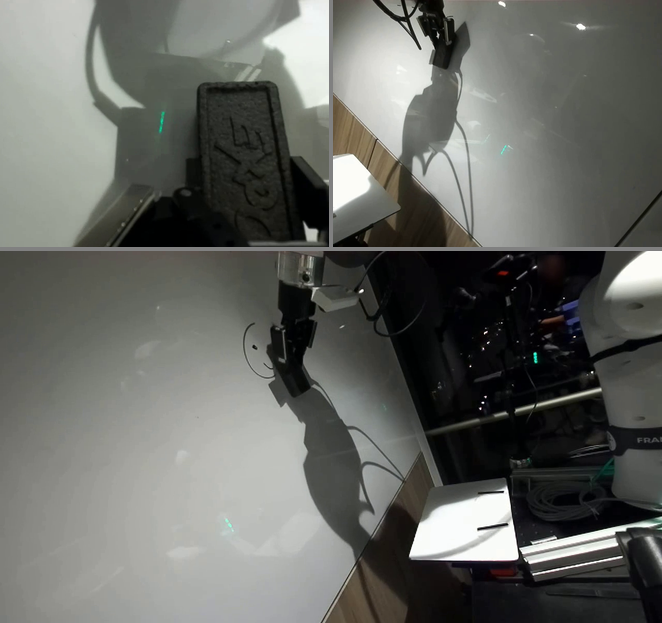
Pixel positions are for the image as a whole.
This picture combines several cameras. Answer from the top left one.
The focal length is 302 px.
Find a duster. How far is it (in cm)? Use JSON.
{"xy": [241, 124], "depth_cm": 15.2}
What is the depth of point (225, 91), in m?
0.16
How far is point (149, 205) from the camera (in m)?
0.11
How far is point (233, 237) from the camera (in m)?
0.09
